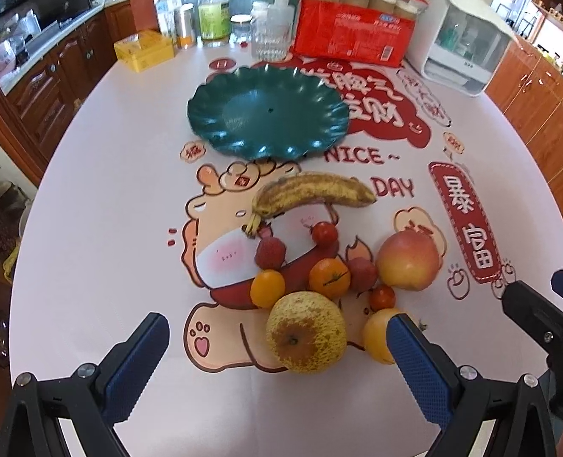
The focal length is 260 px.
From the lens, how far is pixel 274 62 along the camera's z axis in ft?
1.547

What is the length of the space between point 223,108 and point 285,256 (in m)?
0.255

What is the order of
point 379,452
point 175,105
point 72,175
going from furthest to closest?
point 175,105 → point 72,175 → point 379,452

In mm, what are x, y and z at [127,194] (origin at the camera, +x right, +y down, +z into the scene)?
(-197, -46, 292)

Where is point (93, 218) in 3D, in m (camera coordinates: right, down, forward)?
(-0.240, -0.016, 0.273)

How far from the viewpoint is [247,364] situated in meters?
0.219

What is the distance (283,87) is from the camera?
40.4 centimetres

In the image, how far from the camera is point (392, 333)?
0.340 ft

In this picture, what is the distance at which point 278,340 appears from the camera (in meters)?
0.192

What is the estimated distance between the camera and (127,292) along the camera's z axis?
23.8cm

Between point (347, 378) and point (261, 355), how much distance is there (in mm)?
89

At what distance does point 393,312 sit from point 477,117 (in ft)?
2.043

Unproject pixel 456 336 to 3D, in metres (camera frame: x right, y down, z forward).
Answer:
(0.214, 0.128, 0.245)

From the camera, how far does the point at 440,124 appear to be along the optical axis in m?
0.435

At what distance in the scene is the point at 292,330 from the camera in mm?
189

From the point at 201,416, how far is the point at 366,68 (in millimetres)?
692

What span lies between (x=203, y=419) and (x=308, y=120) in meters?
0.401

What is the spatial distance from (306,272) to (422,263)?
11.9 centimetres

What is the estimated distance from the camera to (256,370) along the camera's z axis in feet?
0.714

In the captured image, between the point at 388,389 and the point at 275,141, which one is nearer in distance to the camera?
the point at 388,389

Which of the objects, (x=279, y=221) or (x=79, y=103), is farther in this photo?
(x=79, y=103)

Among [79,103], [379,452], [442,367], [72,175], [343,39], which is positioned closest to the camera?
[442,367]
